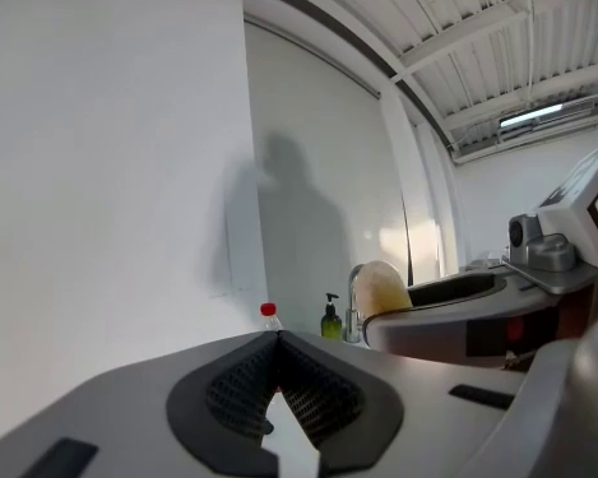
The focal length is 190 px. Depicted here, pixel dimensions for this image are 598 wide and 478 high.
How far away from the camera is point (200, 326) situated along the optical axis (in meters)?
0.400

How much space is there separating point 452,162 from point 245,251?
180.75 inches

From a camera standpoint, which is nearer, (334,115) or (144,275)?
(144,275)

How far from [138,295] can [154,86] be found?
0.563 metres

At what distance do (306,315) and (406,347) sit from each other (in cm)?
79.0

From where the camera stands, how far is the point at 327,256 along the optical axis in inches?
37.23

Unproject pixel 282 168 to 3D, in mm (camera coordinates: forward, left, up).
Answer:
(817, 70, 310)

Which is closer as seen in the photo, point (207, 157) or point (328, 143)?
point (207, 157)

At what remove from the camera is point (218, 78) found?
1.603 ft

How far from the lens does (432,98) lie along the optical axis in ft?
7.097

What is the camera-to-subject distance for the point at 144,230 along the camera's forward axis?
348 millimetres

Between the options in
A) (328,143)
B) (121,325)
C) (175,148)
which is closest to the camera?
(121,325)

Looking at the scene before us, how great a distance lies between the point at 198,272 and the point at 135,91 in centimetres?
52.8

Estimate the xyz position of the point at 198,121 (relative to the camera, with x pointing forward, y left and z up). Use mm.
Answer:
(440, 271, 328)

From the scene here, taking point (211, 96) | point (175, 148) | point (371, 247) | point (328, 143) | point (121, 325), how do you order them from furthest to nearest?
point (371, 247), point (328, 143), point (211, 96), point (175, 148), point (121, 325)

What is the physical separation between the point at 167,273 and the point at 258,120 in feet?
2.399

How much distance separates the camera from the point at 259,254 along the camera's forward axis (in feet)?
1.677

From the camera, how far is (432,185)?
7.729 feet

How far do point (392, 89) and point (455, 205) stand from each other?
87.80 inches

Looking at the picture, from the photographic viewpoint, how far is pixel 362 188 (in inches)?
49.04

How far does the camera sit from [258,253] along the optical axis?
20.02 inches

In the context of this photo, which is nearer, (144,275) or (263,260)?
(144,275)

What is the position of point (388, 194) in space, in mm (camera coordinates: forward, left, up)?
(1510, -735, 364)
